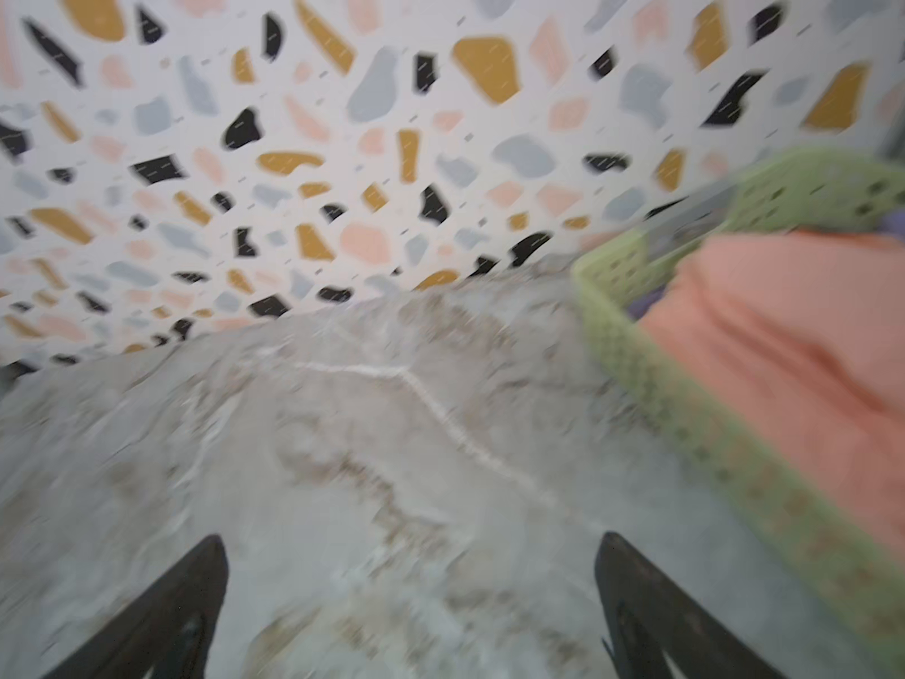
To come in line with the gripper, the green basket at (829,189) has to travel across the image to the left.
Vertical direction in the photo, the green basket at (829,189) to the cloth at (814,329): down.
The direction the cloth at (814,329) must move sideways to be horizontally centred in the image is left.
